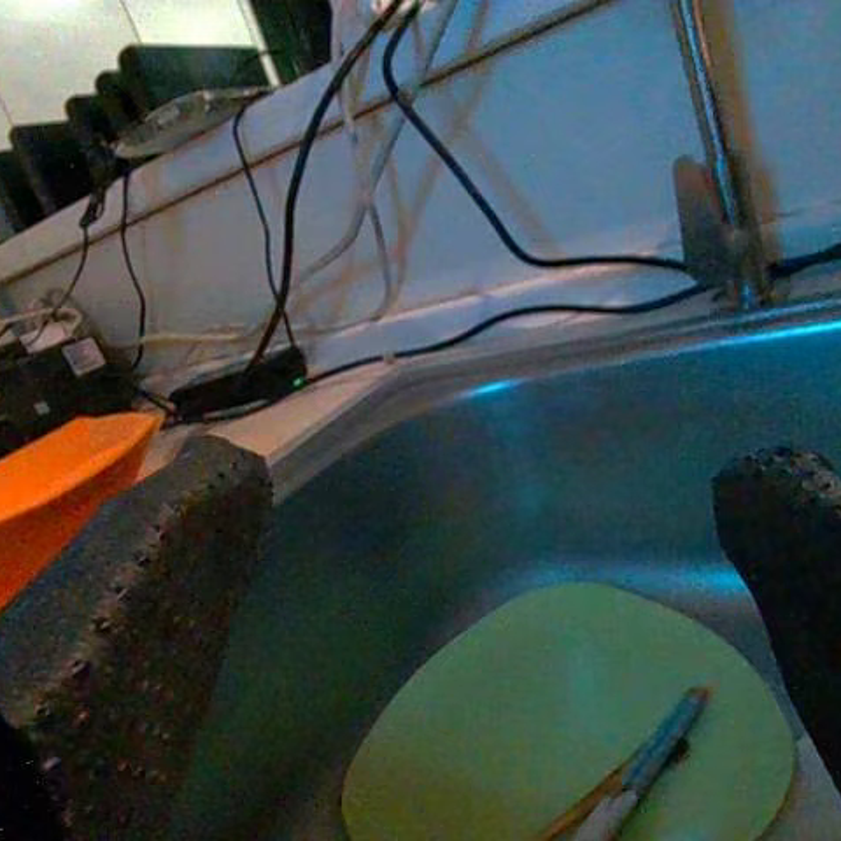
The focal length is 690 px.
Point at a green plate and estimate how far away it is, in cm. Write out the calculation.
Position in the image: (526, 710)
Opposite edges: (384, 712), (780, 712)
Apparent size = 780 − 384 = 396 px
Physical size ≈ 21.6 cm
Depth = focal length × physical size ÷ apparent size = 690 × 21.6 ÷ 396 = 37.6 cm
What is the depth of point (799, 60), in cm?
39.1
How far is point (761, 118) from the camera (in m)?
0.410
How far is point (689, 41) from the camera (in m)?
0.364
